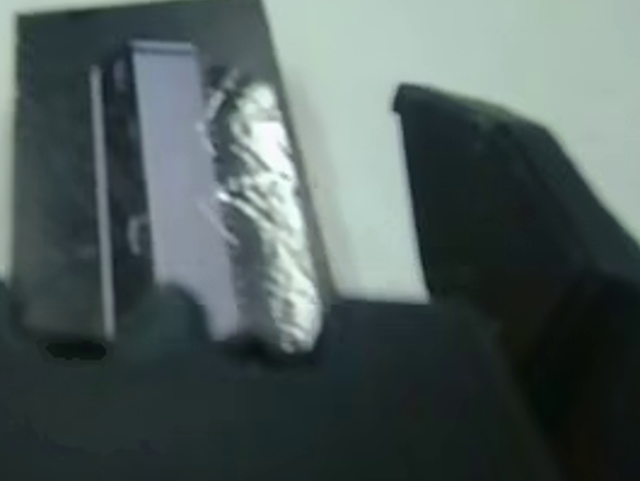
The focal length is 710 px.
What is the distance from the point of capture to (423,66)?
19.1 cm

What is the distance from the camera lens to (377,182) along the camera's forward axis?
17.4 centimetres

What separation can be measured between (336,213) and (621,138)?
0.070m

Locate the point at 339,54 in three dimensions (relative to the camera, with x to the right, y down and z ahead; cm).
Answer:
(0.6, -4.8, 19.0)

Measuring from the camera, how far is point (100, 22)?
14.7cm

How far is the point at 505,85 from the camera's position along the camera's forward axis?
19.1 cm

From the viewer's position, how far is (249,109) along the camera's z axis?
5.68 inches

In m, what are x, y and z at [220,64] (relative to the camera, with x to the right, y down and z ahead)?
(-0.020, -0.037, 0.149)

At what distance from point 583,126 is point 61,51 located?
4.88 inches

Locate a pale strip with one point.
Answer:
(179,170)

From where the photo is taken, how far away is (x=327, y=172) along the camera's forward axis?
0.173m

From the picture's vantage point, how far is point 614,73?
0.648ft

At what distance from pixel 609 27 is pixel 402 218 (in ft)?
0.272

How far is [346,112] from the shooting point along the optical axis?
0.596 feet

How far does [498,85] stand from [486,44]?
0.014 metres
